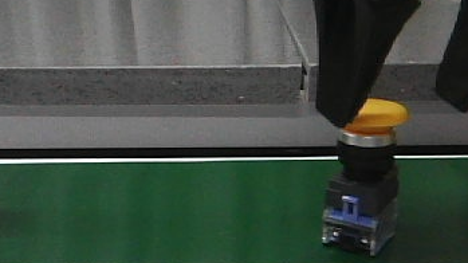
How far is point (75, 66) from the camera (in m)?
0.646
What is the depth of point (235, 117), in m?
0.681
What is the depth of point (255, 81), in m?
0.640
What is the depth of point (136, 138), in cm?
69.4
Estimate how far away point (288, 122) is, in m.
0.679
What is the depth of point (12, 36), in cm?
134.4
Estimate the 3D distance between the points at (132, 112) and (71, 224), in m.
0.318
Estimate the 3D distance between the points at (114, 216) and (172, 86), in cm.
28.4
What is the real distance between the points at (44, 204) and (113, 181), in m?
0.053
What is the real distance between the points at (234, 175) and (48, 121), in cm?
30.6
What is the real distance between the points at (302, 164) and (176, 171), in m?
0.088
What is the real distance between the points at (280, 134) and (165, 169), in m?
0.252
